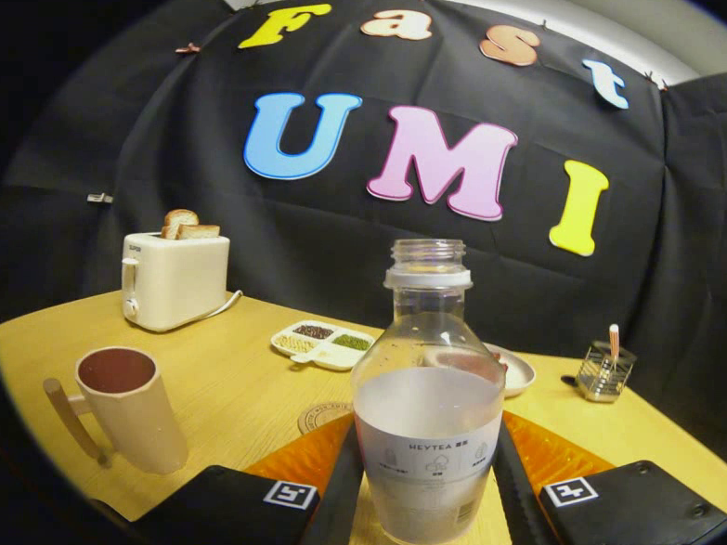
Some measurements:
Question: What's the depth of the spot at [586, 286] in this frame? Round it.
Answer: About 0.68 m

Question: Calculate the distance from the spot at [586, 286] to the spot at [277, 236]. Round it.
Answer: About 0.86 m

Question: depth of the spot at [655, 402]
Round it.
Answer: About 0.48 m

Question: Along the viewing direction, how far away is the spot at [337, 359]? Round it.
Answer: About 0.40 m

